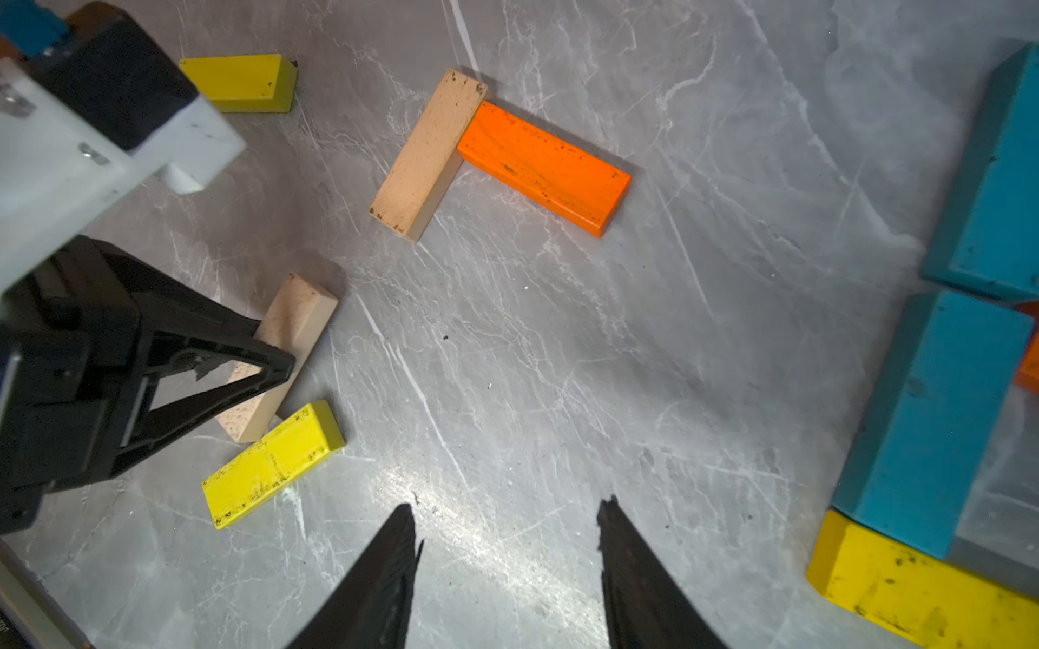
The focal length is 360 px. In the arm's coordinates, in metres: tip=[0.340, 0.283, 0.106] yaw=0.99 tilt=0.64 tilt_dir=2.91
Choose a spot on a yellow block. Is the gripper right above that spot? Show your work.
Yellow block: at (921, 595)
Where the gripper would land: (556, 449)
Error right in the image: about 0.134 m
Error up in the image: about -0.039 m
Image right, in the arm's axes = (cos(yaw), sin(yaw)) = (cos(0.99), sin(0.99)) = (0.549, 0.836)
Image up, in the arm's axes = (-sin(yaw), cos(yaw)) = (-0.836, 0.549)
Move = error right * image right + error up * image up = 0.134 * (0.549, 0.836) + (-0.039) * (-0.836, 0.549) = (0.106, 0.091) m
New position = tip + move = (0.340, 0.283) + (0.106, 0.091) = (0.446, 0.374) m
Length of the move = sqrt(0.106^2 + 0.091^2) = 0.140 m
Lined up (within 0.02 m)? 0.140 >= 0.02, so no
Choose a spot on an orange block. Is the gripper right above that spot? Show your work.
Orange block: at (543, 168)
Where the gripper would land: (556, 449)
Error right in the image: about -0.003 m
Error up in the image: about 0.133 m
Image right, in the arm's axes = (cos(yaw), sin(yaw)) = (cos(0.99), sin(0.99)) = (0.549, 0.836)
Image up, in the arm's axes = (-sin(yaw), cos(yaw)) = (-0.836, 0.549)
Move = error right * image right + error up * image up = -0.003 * (0.549, 0.836) + 0.133 * (-0.836, 0.549) = (-0.113, 0.071) m
New position = tip + move = (0.340, 0.283) + (-0.113, 0.071) = (0.227, 0.354) m
Length of the move = sqrt((-0.113)^2 + 0.071^2) = 0.133 m
Lined up (within 0.02 m)? 0.133 >= 0.02, so no
